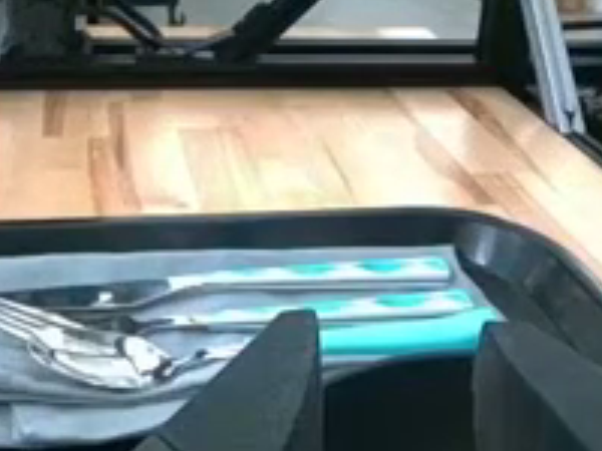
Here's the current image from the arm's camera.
Q1. how far is the point at (531, 31) from the point at (272, 371) in real life
A1. ~70.1 cm

Q2. how far is the point at (594, 217) from the point at (31, 275) in real life
A2. ~32.7 cm

Q3. how far is the point at (257, 112) from the point at (440, 242) in real life
A3. ~22.9 cm

